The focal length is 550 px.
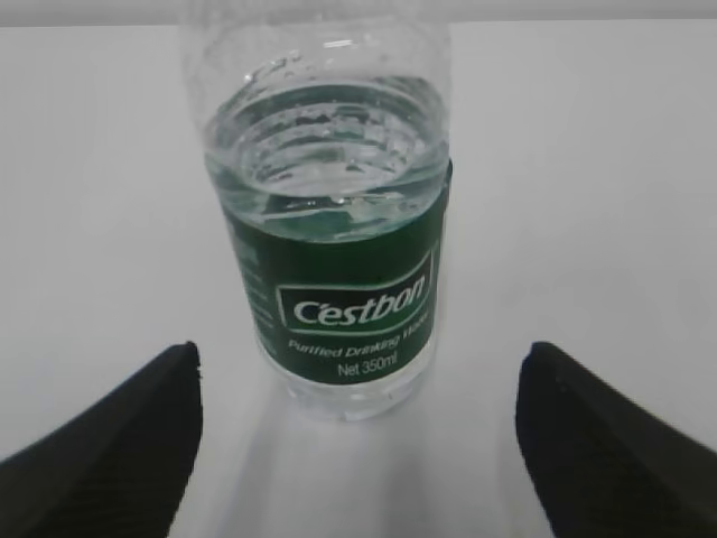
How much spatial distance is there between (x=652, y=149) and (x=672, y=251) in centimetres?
7.4

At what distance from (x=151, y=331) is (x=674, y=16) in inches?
16.05

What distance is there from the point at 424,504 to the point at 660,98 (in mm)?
260

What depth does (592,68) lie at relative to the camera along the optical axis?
0.33 m

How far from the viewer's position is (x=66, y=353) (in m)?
0.20

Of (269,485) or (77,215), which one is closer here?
(269,485)

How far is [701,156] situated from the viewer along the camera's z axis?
10.33 inches

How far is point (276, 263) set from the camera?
0.13m

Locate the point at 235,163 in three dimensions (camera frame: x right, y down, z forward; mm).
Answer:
(-28, -19, 124)

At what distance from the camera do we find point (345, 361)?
14.9 cm

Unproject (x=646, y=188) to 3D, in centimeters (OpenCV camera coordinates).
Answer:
(12.8, -2.7, 24.8)

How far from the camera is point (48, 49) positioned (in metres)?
0.39

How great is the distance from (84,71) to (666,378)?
1.223 ft

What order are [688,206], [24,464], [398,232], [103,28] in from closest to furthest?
[24,464] → [398,232] → [688,206] → [103,28]

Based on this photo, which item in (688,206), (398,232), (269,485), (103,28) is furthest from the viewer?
(103,28)

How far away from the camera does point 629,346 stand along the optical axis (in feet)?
0.62

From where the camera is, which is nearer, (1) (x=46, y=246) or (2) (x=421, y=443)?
(2) (x=421, y=443)

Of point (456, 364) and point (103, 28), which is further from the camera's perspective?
point (103, 28)

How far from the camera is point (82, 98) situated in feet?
1.11

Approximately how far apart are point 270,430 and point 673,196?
0.645 feet

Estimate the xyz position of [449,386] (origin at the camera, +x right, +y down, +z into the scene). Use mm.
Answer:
(29, 45, 181)

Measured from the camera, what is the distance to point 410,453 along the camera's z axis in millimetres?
165

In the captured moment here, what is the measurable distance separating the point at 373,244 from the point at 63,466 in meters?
0.07
